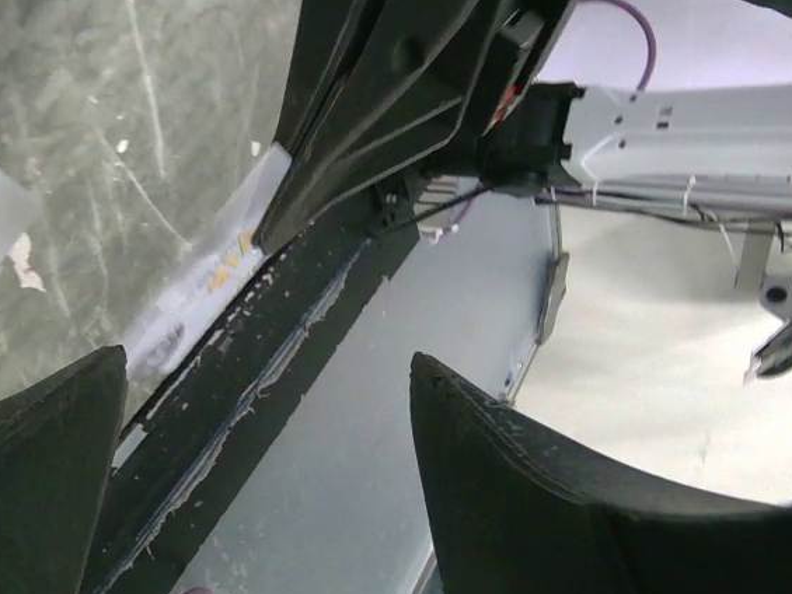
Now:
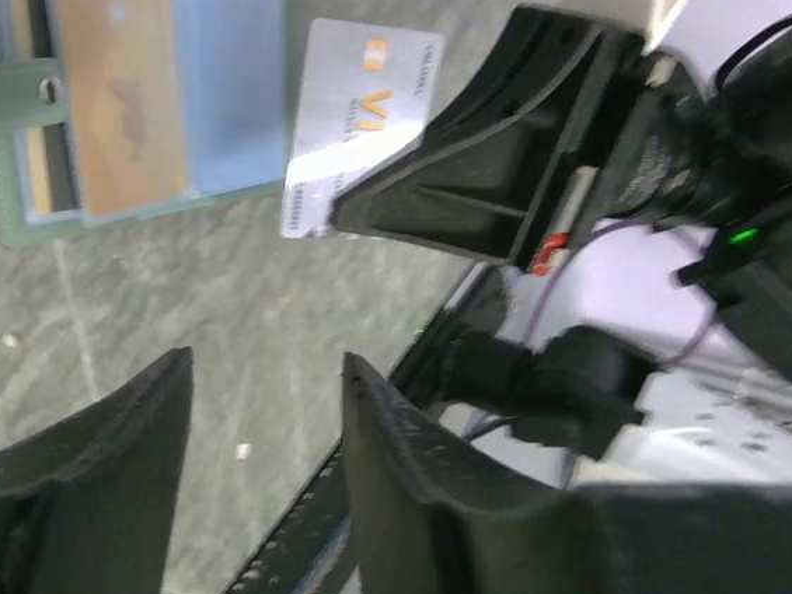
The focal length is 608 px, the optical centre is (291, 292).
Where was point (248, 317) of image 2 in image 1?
[254, 20]
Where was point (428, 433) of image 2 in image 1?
on the gripper
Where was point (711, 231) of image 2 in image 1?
out of view
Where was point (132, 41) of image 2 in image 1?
out of view
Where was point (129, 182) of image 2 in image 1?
out of view
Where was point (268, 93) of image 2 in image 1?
out of view
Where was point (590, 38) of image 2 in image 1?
out of view
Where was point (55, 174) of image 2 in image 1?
out of view
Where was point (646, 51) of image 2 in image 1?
out of view
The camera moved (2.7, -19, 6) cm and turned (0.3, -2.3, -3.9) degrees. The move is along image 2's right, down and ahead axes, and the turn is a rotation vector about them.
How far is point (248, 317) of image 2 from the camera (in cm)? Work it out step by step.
Match in image 1: (254, 20)
Lens distortion: small
Without the rotation = (254, 20) rotated by (-0.3, 2.3, 3.9) degrees = (297, 23)
Shift in y = 23 - 317 = -294 px
Pixels from centre = 23 - 292 = -269 px
Depth = (focal length * move down - pixels from centre * move ahead) / shift = (608 * (-19) - (-269) * 6) / (-294) = (-11552 - (-1614)) / (-294) = -9938 / (-294) = 33.8 cm
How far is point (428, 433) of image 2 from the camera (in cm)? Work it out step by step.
Match in image 1: it moves with the camera, so can't triangulate
Depth by eye ≈ 9.4 cm
